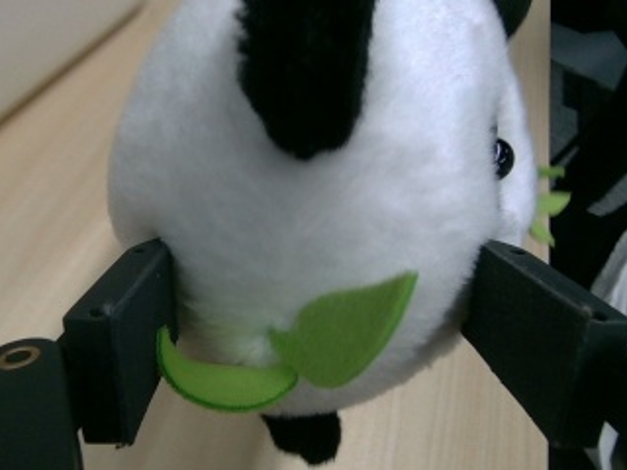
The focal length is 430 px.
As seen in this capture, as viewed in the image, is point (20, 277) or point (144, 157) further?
point (20, 277)

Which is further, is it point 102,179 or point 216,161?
point 102,179

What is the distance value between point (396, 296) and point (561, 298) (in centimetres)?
2.6

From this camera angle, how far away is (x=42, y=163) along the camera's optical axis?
0.240 metres

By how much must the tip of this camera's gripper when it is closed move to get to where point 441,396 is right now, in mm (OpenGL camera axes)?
(65, -77, -112)

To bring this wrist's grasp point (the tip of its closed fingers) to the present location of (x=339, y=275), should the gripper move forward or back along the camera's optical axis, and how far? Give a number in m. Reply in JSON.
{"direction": "back", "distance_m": 0.032}

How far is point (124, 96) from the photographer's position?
273 mm

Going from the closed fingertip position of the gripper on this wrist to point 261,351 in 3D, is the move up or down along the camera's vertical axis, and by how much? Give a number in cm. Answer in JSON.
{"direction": "down", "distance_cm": 1.8}

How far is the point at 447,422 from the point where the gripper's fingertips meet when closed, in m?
0.153

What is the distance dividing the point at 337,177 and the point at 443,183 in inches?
0.81

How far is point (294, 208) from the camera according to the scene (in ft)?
0.263

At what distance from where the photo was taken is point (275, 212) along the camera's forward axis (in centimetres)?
8.1

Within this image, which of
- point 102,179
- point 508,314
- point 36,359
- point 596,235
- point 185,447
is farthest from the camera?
point 596,235

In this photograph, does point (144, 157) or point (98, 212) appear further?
point (98, 212)

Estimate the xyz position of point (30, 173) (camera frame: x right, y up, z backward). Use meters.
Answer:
(-0.164, 0.036, -0.235)

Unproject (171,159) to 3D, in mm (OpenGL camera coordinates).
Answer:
(-30, 16, -87)

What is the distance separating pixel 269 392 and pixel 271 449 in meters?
0.132

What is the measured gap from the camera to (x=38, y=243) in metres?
0.218

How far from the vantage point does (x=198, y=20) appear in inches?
3.48

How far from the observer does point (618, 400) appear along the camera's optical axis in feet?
0.232

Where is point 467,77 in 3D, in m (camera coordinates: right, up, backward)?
(0.032, 0.032, -0.090)

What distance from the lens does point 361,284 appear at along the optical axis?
8.2 centimetres

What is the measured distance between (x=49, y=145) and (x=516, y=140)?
0.828 feet

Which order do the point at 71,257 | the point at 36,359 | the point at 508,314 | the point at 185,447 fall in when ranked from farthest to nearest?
1. the point at 71,257
2. the point at 185,447
3. the point at 508,314
4. the point at 36,359

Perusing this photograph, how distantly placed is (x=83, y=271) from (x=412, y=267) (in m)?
0.194

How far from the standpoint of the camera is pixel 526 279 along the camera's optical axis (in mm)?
78
